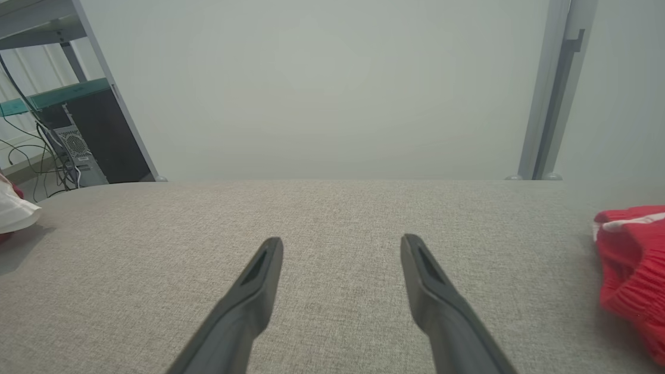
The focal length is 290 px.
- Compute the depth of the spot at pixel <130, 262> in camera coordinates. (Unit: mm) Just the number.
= 273
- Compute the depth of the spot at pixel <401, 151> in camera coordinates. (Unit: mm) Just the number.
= 660
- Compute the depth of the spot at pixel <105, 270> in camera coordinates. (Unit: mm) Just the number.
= 266
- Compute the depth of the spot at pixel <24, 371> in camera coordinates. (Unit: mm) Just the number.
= 180
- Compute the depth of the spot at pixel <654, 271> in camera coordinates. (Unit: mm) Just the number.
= 123
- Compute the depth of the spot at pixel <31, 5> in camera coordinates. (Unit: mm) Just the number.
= 761
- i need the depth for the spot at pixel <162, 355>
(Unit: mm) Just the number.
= 176
